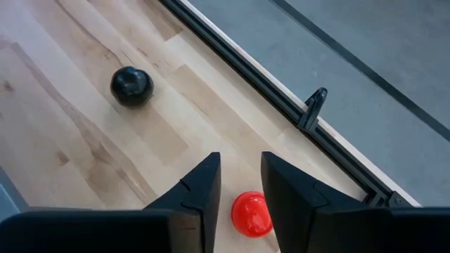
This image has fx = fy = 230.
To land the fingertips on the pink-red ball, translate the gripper 0.022 m right, 0.139 m down and 0.120 m forward.
